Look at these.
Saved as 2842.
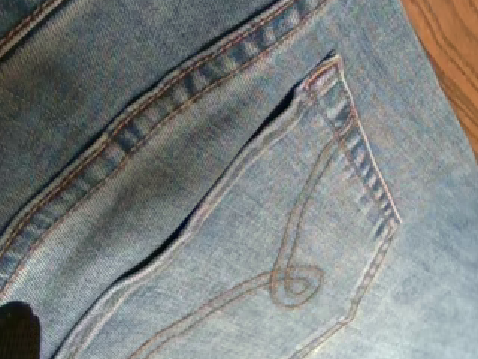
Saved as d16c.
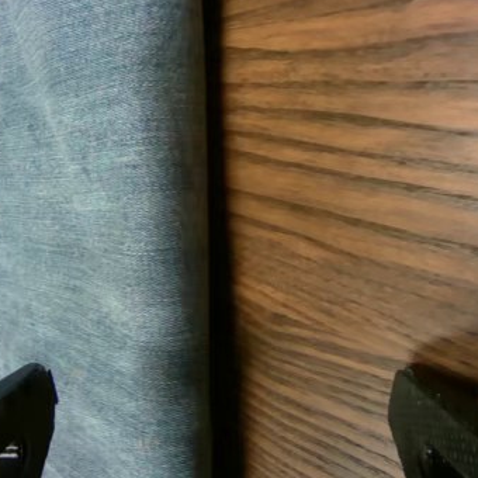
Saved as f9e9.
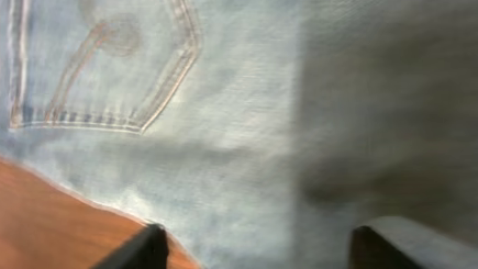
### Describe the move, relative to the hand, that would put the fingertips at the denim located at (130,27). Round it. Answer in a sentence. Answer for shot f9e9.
In the end effector's own frame, reaching the denim located at (130,27) takes a move of 3 inches to the left, 1 inch up and 6 inches forward.

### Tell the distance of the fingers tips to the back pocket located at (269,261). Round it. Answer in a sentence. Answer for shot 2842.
The back pocket located at (269,261) is located 5 inches from the end effector's fingertips.

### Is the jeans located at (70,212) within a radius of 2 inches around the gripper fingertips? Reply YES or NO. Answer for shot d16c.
NO

